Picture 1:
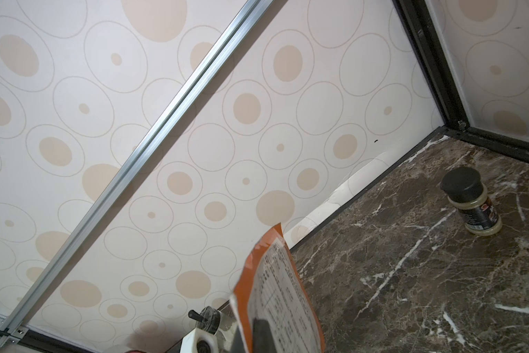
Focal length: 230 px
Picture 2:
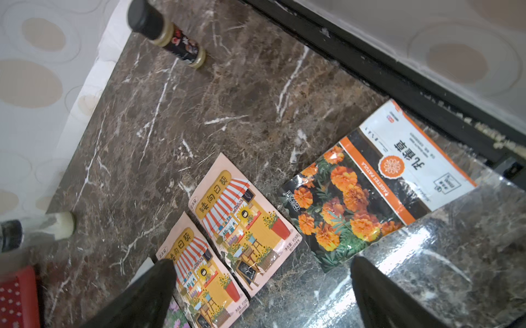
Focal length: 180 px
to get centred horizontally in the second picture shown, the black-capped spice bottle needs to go right.
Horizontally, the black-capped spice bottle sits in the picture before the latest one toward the right.
